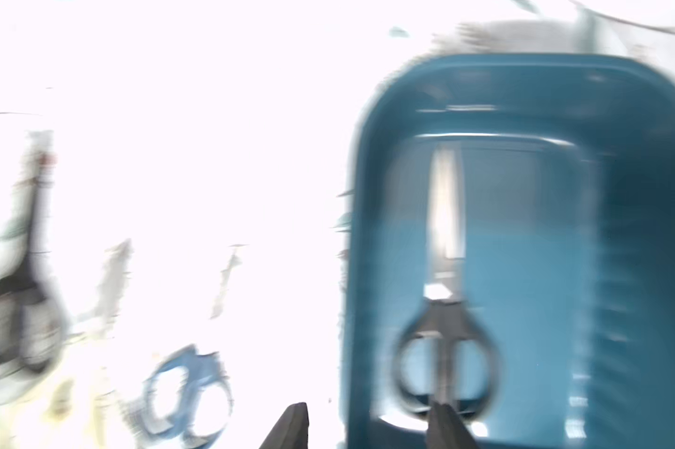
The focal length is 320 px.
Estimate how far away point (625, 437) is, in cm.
18.2
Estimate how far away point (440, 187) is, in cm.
21.8
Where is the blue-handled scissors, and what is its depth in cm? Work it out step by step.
Location: (202, 371)
Edge pixels: (176, 436), (202, 353)
Apparent size = sqrt((202 - 176)^2 + (436 - 353)^2) = 87 px
Real size: about 6.5 cm
Depth = focal length * real size / apparent size = 320 * 6.5 / 87 = 23.9 cm
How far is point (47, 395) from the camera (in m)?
0.26
